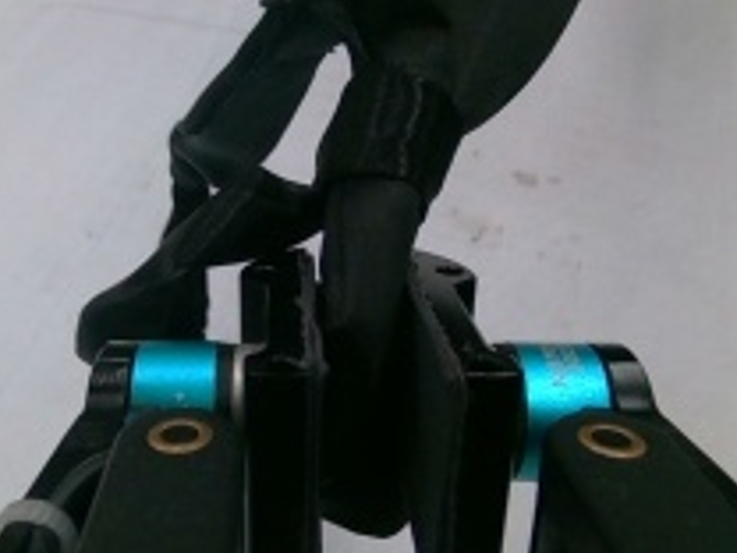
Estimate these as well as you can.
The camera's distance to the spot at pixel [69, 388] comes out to 22.5 centimetres.
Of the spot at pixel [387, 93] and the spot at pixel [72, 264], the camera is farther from the spot at pixel [72, 264].
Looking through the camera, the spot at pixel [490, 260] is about 26.2 centimetres away.
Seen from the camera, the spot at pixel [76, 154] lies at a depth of 28.8 centimetres.
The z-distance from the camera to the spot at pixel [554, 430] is 7.0 centimetres.
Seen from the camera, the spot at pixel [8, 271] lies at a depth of 25.2 centimetres.
